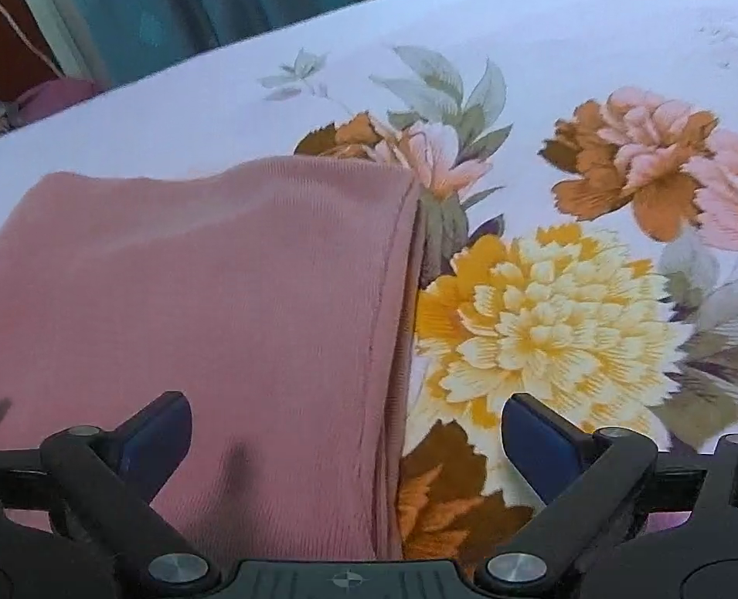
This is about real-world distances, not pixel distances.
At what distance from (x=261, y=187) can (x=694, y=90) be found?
0.246 m

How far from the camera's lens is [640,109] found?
0.280 m

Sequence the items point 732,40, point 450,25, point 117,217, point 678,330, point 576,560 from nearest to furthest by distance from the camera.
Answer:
1. point 576,560
2. point 678,330
3. point 117,217
4. point 732,40
5. point 450,25

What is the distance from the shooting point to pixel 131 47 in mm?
1239

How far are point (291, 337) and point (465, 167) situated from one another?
145 millimetres

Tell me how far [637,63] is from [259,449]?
0.306 m

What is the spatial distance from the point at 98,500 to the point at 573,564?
63mm

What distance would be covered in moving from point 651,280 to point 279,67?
31.4cm

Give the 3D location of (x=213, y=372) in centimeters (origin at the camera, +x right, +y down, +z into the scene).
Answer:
(-5.3, 2.6, 19.4)

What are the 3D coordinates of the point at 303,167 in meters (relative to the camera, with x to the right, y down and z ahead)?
(-0.030, -0.061, 0.262)

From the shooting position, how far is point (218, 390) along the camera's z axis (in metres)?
0.188

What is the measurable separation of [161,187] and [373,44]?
20.2 cm

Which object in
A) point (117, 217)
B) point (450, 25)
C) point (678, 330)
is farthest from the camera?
point (450, 25)

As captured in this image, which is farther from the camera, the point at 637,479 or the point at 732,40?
the point at 732,40

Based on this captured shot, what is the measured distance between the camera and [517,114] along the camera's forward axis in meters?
0.304

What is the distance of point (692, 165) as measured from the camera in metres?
0.245

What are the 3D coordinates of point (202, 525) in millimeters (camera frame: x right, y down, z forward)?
(-49, 69, 160)

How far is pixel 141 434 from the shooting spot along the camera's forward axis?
106 millimetres

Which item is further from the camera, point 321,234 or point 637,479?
point 321,234

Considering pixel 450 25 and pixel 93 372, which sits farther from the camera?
pixel 450 25

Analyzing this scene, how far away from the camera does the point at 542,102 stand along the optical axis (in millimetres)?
306

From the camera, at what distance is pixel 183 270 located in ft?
0.746

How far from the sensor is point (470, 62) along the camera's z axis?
0.350m
